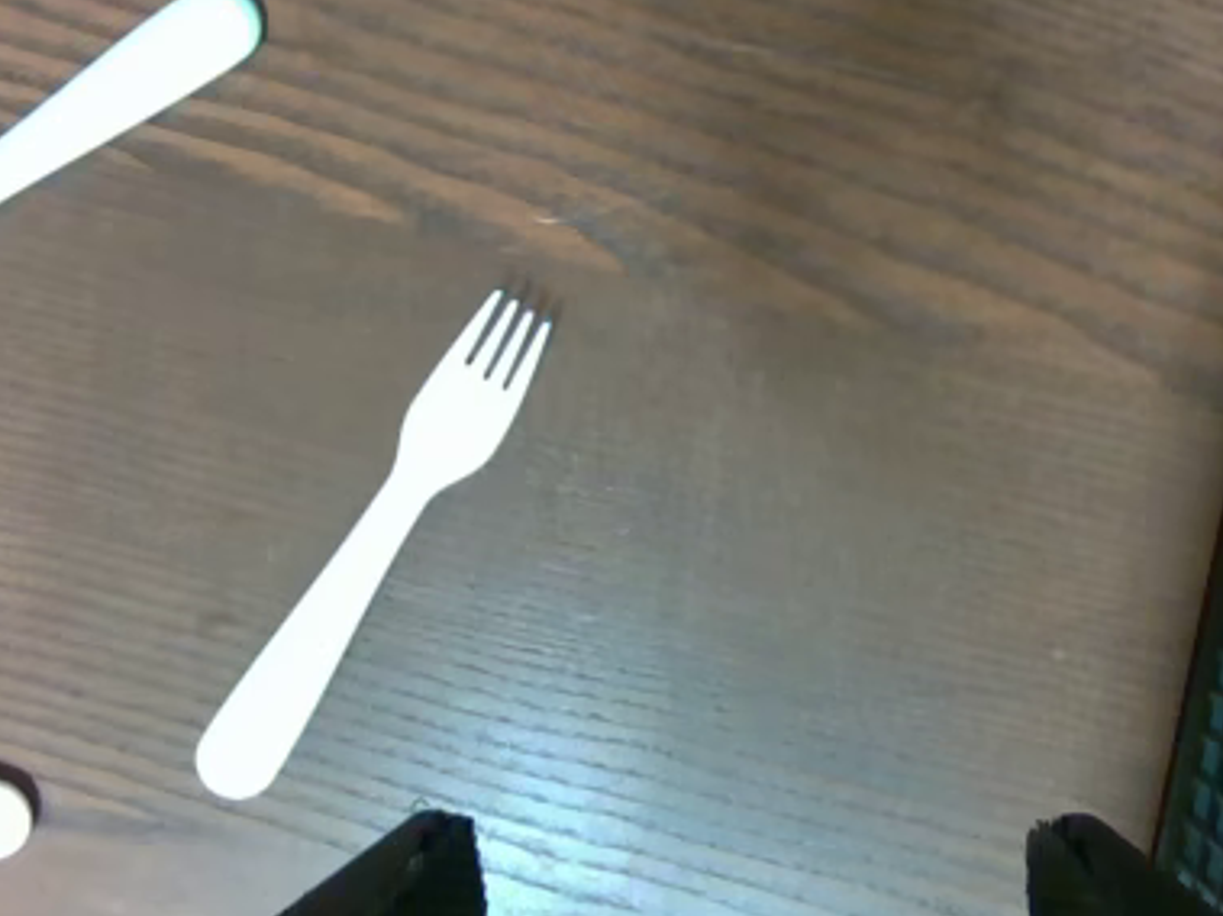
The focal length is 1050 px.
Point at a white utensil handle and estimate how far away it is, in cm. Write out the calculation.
Pixel: (262, 717)
Edge pixels: (217, 791), (409, 484)
Size in the image = √((409 - 217)² + (791 - 484)²) = 362 px
Actual size ≈ 10.3 cm
Depth = focal length × actual size / size in the image = 1050 × 10.3 / 362 = 29.9 cm
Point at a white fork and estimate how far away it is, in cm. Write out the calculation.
Pixel: (463, 411)
Edge pixels: (211, 789), (532, 309)
Size in the image = √((532 - 211)² + (789 - 309)²) = 577 px
Actual size ≈ 16.4 cm
Depth = focal length × actual size / size in the image = 1050 × 16.4 / 577 = 29.8 cm
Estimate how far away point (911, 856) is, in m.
0.309
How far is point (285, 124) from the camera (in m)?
0.293
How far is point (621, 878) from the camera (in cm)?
30.5
